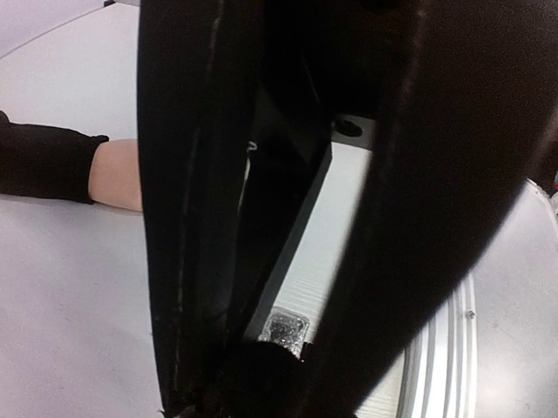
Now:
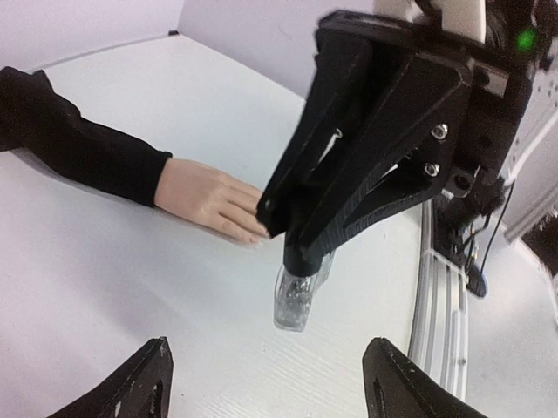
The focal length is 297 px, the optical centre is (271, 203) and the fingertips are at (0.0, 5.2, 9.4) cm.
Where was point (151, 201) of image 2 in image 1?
[87, 197]
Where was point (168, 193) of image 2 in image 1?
[103, 184]
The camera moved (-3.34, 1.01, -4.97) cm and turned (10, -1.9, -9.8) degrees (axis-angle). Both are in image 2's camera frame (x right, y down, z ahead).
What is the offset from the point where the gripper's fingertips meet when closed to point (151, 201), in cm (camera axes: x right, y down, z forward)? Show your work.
Same point in image 1: (87, 197)
Lens distortion: too large to triangulate
Depth ≈ 27.8 cm
Right of the camera ≈ -11.9 cm
Down from the camera ≈ -0.2 cm
From the fingertips = (right, down, depth) − fingertips = (-11.9, -0.2, 27.8) − (0.0, 5.2, 9.4) = (-11.9, -5.4, 18.4) cm
Between the fingers? no
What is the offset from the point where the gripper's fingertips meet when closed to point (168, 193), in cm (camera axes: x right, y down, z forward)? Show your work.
Same point in image 1: (103, 184)
Lens distortion: too large to triangulate
Depth ≈ 27.9 cm
Right of the camera ≈ -10.0 cm
Down from the camera ≈ -0.9 cm
From the fingertips = (right, down, depth) − fingertips = (-10.0, -0.9, 27.9) − (0.0, 5.2, 9.4) = (-10.0, -6.1, 18.5) cm
Between the fingers? no
